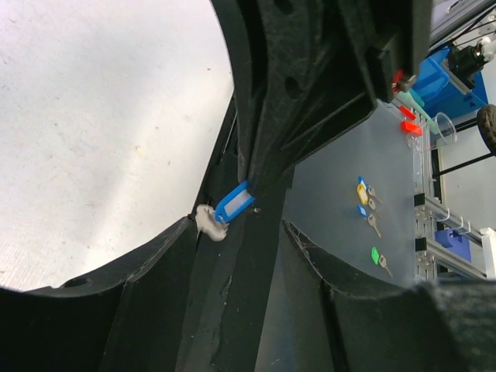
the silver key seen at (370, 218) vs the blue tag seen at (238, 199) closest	blue tag
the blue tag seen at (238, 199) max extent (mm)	24
